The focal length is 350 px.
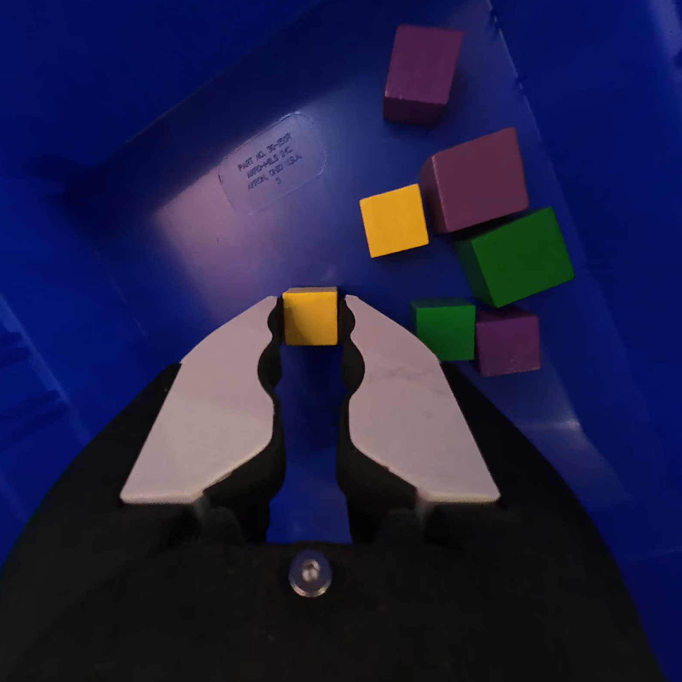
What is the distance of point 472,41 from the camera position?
0.122 metres

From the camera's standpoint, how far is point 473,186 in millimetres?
111

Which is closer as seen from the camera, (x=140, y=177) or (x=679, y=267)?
(x=679, y=267)

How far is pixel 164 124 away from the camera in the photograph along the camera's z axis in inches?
5.34

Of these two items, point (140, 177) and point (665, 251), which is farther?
point (140, 177)

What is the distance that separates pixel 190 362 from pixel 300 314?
49 millimetres

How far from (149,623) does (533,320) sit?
128 mm

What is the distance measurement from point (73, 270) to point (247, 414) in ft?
0.398

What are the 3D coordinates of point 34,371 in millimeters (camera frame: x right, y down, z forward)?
(-106, 10, 111)

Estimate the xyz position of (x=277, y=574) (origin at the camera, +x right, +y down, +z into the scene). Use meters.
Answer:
(-0.009, 0.032, 0.049)

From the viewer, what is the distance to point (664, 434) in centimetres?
14.9

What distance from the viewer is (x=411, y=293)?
146mm

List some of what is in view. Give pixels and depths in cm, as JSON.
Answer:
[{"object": "blue box", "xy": [122, 94], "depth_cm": 11.6}, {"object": "small yellow cube", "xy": [309, 321], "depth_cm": 13.0}]

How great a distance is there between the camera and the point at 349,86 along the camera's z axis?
5.04 inches

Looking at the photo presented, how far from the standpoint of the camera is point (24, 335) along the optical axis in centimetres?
11.2

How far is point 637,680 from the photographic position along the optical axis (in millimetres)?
48

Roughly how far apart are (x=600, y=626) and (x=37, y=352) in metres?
0.159

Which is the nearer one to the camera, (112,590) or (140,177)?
(112,590)
